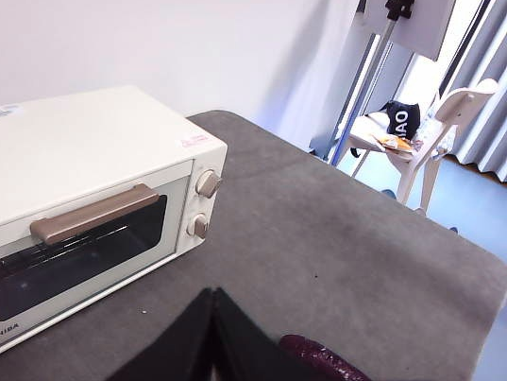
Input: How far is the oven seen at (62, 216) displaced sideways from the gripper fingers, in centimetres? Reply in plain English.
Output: Centering the tool tip on the oven seen at (62, 216) calls for a sideways translation of 14.5 centimetres left.
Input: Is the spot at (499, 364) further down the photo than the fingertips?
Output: Yes.
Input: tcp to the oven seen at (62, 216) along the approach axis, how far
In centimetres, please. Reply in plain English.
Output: For the fingertips to be even with the oven seen at (62, 216), the arm must advance 28.3 centimetres.
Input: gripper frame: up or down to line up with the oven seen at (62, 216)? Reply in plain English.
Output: For pointing at the oven seen at (62, 216), the required vertical shift in the gripper frame is down.
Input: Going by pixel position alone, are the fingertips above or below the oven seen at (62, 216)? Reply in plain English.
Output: The fingertips appear below the oven seen at (62, 216) in the photo.
